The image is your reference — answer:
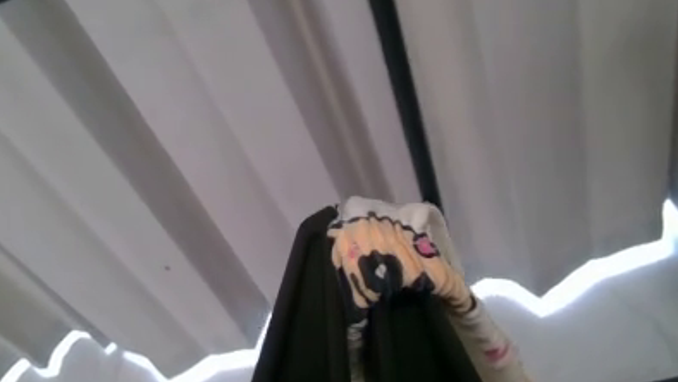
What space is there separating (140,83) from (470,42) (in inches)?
21.26

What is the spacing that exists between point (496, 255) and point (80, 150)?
0.90 metres

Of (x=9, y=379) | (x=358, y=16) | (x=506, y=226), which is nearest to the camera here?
(x=358, y=16)

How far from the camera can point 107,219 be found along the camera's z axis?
1109 millimetres

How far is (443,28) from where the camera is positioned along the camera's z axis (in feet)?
3.00

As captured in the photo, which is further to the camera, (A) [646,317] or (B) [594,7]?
(A) [646,317]

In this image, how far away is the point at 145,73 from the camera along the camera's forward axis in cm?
90.7

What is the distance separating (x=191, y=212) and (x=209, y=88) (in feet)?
1.07

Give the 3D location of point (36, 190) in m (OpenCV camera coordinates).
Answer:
(-0.594, -0.002, 1.058)

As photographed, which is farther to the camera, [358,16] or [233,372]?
[233,372]

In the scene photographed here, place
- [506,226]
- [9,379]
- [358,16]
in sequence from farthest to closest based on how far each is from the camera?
[9,379]
[506,226]
[358,16]

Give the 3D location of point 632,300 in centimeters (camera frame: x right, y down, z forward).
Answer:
(64.1, 24.3, 125.9)

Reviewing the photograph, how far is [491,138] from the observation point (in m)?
1.06

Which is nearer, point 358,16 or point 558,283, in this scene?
point 358,16

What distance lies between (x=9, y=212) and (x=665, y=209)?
141.2 cm

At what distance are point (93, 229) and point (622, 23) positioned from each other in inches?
40.71

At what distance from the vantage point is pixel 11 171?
102.7cm

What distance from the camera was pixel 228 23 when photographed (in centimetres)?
86.3

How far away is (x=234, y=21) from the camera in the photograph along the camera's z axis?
0.86m

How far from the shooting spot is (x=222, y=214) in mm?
1140

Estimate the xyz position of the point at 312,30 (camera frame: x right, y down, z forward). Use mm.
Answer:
(-45, -256, 925)

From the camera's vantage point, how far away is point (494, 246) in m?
1.26

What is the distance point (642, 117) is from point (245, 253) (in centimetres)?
83.0
